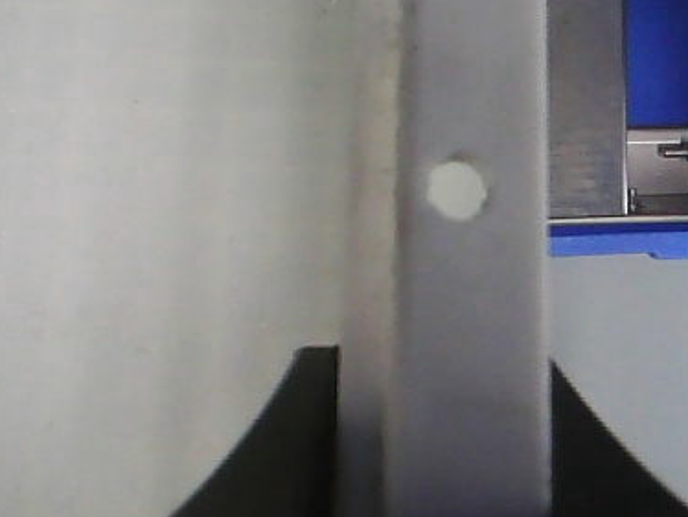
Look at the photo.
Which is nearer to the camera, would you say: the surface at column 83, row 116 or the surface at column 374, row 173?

The surface at column 374, row 173, it seems.

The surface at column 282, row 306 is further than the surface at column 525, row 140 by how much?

Roughly 22.4 cm farther from the camera.

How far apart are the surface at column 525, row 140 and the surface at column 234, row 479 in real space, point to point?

About 4.3 cm apart.

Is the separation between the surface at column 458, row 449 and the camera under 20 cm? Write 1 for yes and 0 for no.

1

